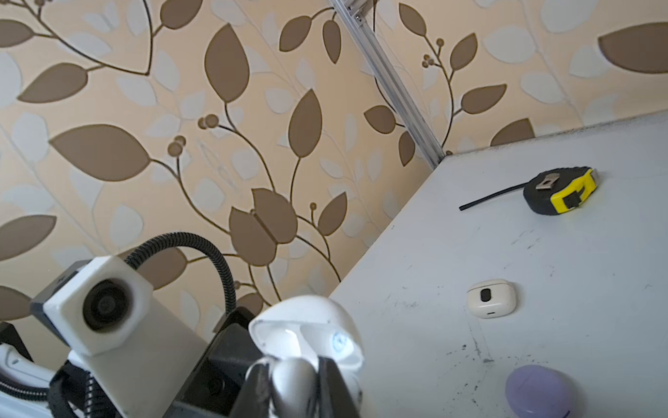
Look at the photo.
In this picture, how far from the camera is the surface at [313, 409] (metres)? The surface at [313, 409] is at a depth of 0.095 m.
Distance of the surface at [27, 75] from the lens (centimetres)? The camera is separated from the surface at [27, 75] by 45.2 cm.
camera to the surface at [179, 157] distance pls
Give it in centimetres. The surface at [179, 157] lies at roughly 58.3 cm from the camera.
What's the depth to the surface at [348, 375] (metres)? The surface at [348, 375] lies at roughly 0.118 m from the camera.
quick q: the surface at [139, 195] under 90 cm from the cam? Yes.
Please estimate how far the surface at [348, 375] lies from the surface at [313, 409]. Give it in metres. The distance of the surface at [348, 375] from the surface at [313, 409] is about 0.025 m.
